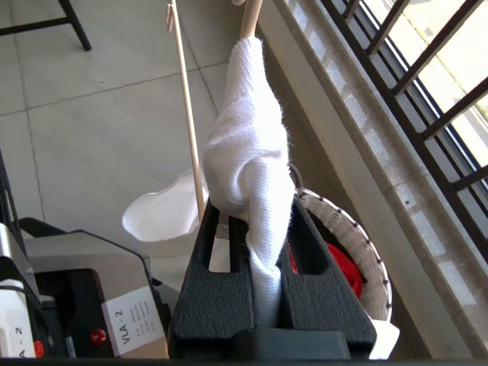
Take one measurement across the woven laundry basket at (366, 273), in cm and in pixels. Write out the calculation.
Actual span ~ 24.3 cm
Endpoints: (321, 197), (391, 315)
Span in pixels = sqrt((391 - 321)**2 + (315 - 197)**2) = 137 px
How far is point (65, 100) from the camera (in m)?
1.120
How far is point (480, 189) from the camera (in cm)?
68.2
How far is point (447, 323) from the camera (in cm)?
69.4
